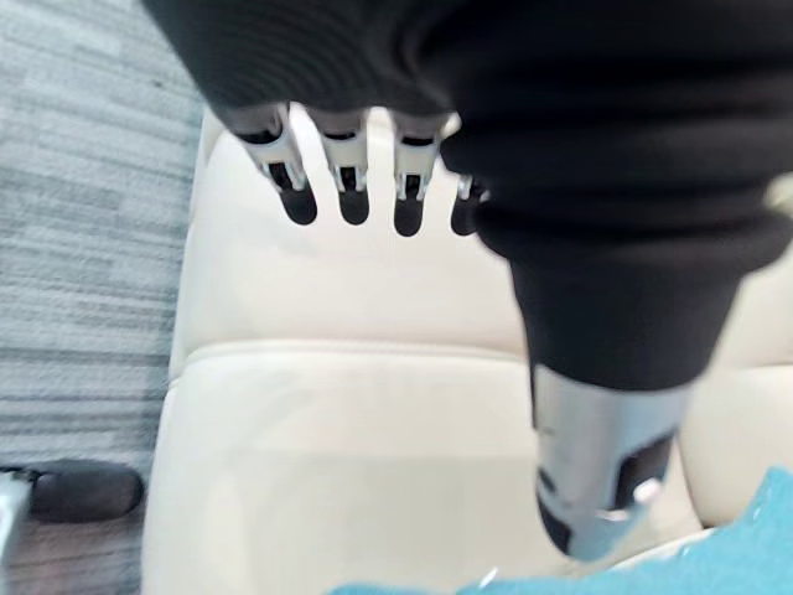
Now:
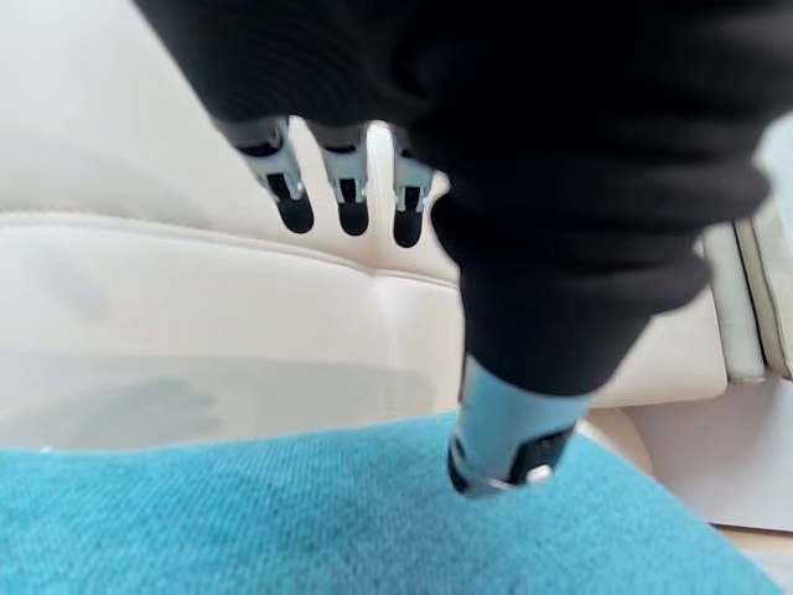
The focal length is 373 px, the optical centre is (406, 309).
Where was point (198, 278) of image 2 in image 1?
[400, 386]
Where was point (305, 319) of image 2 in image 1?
[489, 420]
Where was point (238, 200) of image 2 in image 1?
[428, 304]
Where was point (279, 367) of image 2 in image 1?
[469, 476]
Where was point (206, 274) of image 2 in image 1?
[405, 381]
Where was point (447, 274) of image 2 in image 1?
hidden
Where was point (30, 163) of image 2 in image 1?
[280, 297]
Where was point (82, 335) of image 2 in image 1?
[315, 450]
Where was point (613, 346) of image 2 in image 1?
on the gripper
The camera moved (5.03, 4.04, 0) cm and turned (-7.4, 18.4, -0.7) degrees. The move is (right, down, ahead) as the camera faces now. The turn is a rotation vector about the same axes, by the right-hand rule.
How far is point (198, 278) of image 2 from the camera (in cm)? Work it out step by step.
Same point in image 1: (400, 386)
Lens distortion: small
With the camera's turn undone = (400, 386) rotated by (7.4, -18.4, 0.7) degrees = (276, 339)
Disparity in x = 276 - 198 = 78 px
Pixels from centre = 276 - 406 = -130 px
Depth = (focal length × move right - pixels from centre × move ahead) / disparity = (373 × 5.03 - (-130) × 0) / 78 = (1876.19 - 0) / 78 = 1876.19 / 78 = 24.1 cm
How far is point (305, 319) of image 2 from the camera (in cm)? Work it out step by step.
Same point in image 1: (489, 420)
Lens distortion: small
With the camera's turn undone = (489, 420) rotated by (7.4, -18.4, 0.7) degrees = (366, 368)
Disparity in x = 366 - 305 = 61 px
Pixels from centre = 366 - 406 = -40 px
Depth = (focal length × move right - pixels from centre × move ahead) / disparity = (373 × 5.03 - (-40) × 0) / 61 = (1876.19 - 0) / 61 = 1876.19 / 61 = 30.8 cm
